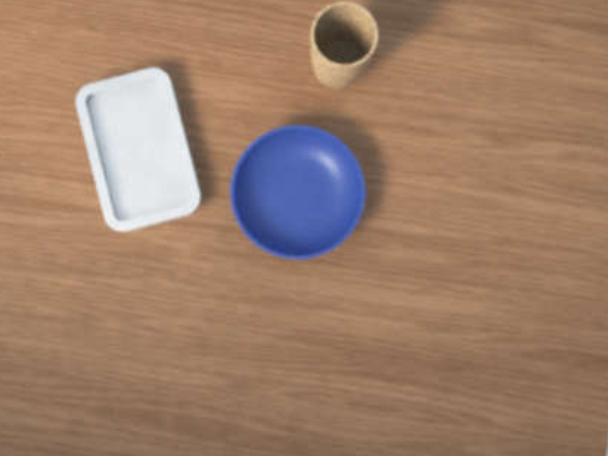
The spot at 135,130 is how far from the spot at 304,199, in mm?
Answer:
158 millimeters
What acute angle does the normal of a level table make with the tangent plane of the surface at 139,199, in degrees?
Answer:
90 degrees
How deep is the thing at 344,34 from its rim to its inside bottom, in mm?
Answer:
67 millimeters
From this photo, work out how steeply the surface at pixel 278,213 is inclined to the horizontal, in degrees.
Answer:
1 degree
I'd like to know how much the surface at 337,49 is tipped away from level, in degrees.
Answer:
0 degrees
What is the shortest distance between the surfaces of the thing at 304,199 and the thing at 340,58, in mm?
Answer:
40 millimeters
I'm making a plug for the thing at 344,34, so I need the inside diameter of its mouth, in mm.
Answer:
47 millimeters
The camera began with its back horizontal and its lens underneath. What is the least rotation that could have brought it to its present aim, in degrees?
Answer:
3 degrees
